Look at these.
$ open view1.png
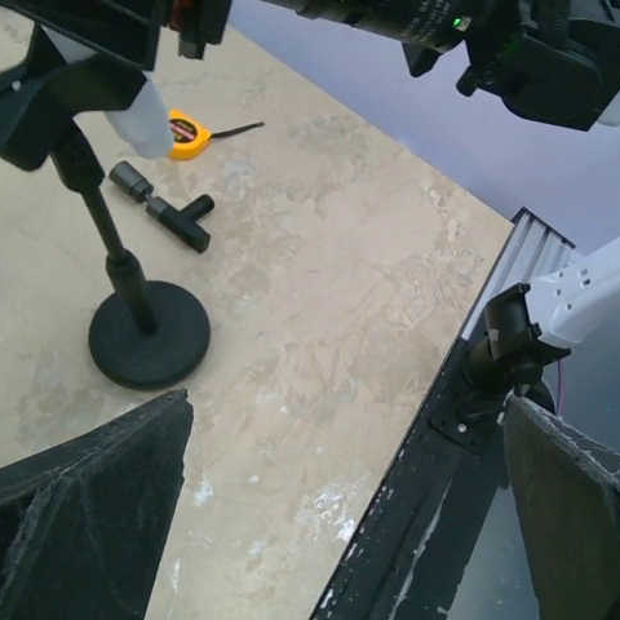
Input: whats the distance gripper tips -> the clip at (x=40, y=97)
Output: 22.0 centimeters
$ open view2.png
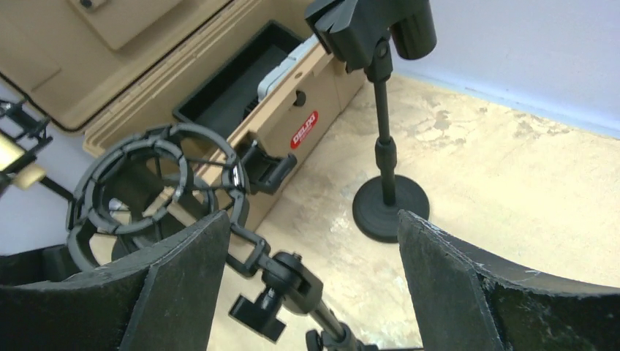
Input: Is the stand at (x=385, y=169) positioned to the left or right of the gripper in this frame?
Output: right
